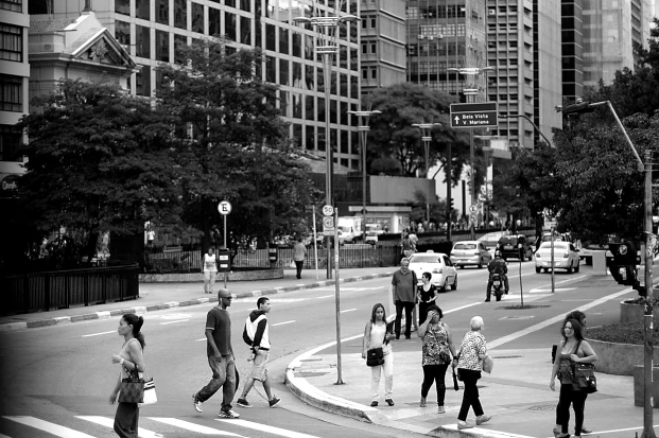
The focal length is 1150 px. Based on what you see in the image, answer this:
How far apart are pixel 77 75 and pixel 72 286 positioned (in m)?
31.5

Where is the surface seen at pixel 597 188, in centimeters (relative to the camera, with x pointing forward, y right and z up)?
(2706, 630, 72)

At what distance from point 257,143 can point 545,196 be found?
24.4 m

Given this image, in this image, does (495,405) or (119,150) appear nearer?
(495,405)

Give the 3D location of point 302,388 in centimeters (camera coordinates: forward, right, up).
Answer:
(2031, -47, -298)

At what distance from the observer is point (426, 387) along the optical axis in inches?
715

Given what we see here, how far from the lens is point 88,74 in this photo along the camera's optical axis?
6675 centimetres

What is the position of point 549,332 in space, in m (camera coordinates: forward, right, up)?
(29.96, 5.69, -2.94)

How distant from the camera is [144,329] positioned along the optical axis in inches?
1203

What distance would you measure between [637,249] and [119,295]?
1846cm

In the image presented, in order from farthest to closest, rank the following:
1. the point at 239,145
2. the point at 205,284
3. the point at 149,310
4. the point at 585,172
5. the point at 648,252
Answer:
the point at 239,145 → the point at 205,284 → the point at 149,310 → the point at 585,172 → the point at 648,252

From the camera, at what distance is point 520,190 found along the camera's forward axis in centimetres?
3499

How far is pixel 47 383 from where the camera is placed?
66.7 feet

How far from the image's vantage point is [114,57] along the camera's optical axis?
6967cm

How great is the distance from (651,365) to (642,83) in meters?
19.3

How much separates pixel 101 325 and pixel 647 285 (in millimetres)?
20075

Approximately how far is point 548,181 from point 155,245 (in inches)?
1458

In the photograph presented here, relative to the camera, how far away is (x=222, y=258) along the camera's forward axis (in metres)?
45.3

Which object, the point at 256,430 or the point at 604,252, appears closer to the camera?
the point at 256,430

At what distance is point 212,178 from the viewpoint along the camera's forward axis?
2019 inches

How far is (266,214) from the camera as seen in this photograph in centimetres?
5263

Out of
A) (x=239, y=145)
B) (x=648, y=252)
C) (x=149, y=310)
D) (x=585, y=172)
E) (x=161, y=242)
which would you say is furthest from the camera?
(x=161, y=242)
